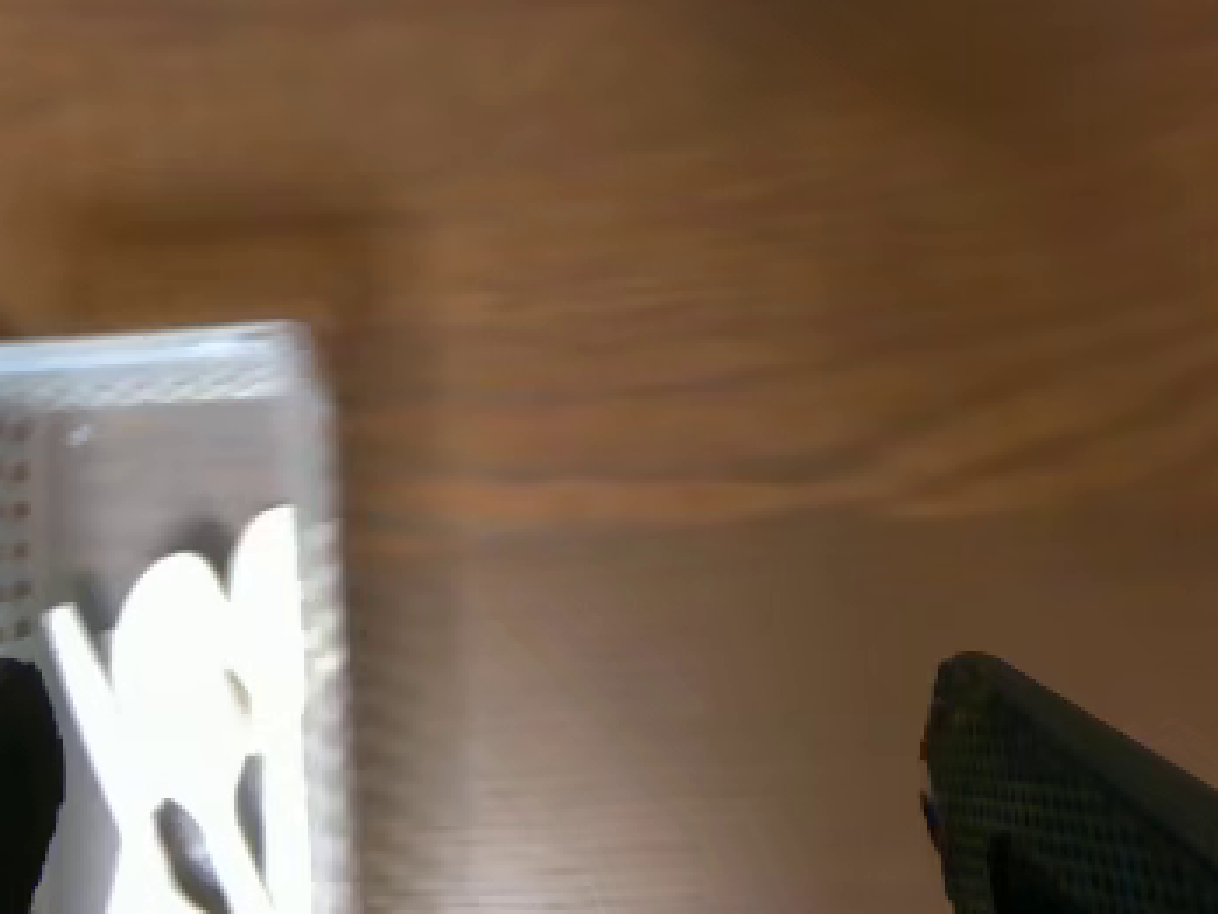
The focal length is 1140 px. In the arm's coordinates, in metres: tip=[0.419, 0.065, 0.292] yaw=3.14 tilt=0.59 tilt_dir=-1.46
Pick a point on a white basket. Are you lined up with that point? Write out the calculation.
White basket: at (64, 446)
Going straight down, the gripper lands at: (539, 570)
Error right in the picture ≈ -0.169 m
Error up in the picture ≈ 0.042 m
Picture right, in the arm's axes = (cos(yaw), sin(yaw)) = (cos(3.14), sin(3.14)) = (-1.000, 0.002)
Picture up, in the arm's axes = (-sin(yaw), cos(yaw)) = (-0.002, -1.000)
Move = error right × picture right + error up × picture up = -0.169 × (-1.000, 0.002) + 0.042 × (-0.002, -1.000) = (0.169, -0.042) m
New position = tip + move = (0.419, 0.065) + (0.169, -0.042) = (0.588, 0.023) m
Length of the move = √(0.169² + (-0.042)²) = 0.174 m
Lined up (within 0.02 m)? 0.174 ≥ 0.02, so no
